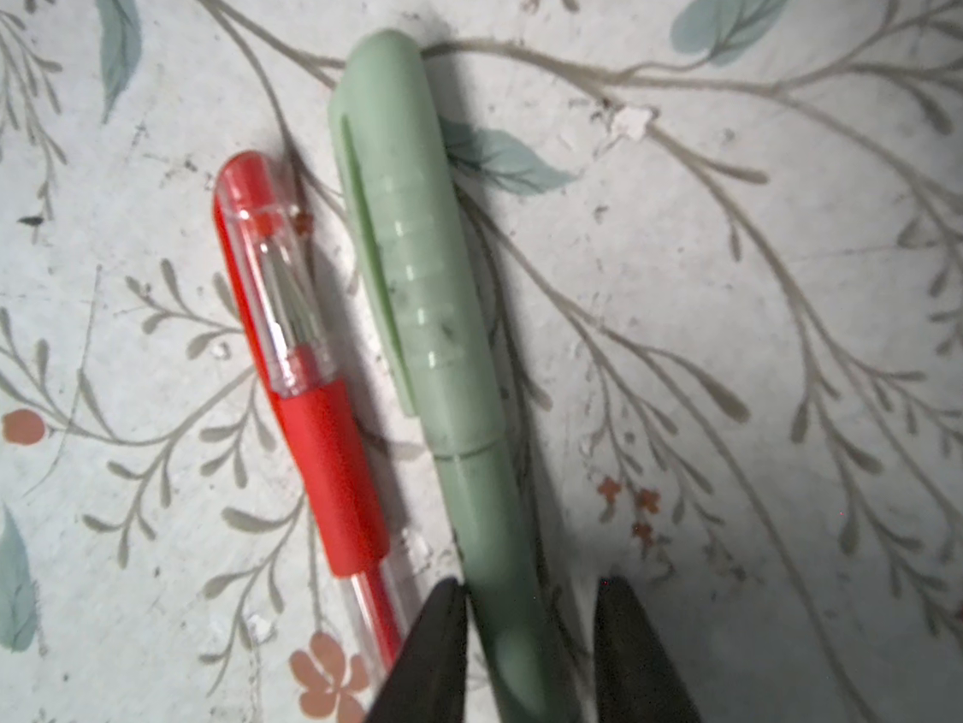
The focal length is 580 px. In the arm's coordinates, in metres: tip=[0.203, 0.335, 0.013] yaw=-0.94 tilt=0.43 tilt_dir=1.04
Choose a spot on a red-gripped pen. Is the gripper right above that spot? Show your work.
Red-gripped pen: pixel (321, 423)
Spot straight below the gripper: (544, 604)
Offset right in the picture ~ -0.035 m
Offset up in the picture ~ 0.030 m
Picture right, in the arm's axes = (cos(yaw), sin(yaw)) = (cos(-0.94), sin(-0.94)) = (0.590, -0.808)
Picture up, in the arm's axes = (-sin(yaw), cos(yaw)) = (0.808, 0.590)
Move = offset right * picture right + offset up * picture up = -0.035 * (0.590, -0.808) + 0.030 * (0.808, 0.590) = (0.004, 0.046) m
Target = tip + move = (0.203, 0.335) + (0.004, 0.046) = (0.207, 0.381) m
Length of the move = sqrt(0.004**2 + 0.046**2) = 0.046 m
Lined up (within 0.02 m)? 0.046 >= 0.02, so no
